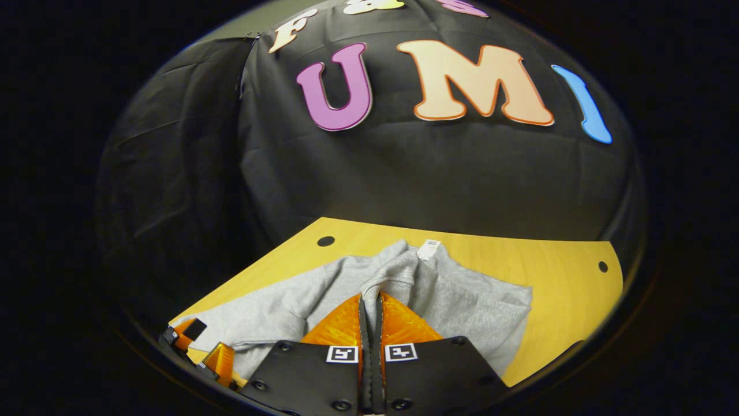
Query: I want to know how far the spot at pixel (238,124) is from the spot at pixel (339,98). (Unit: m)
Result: 0.616 metres.
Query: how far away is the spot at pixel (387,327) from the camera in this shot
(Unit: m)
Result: 0.085 metres.
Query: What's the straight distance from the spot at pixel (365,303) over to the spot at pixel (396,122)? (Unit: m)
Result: 0.460 metres.
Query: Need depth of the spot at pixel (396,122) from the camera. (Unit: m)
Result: 0.422 metres.
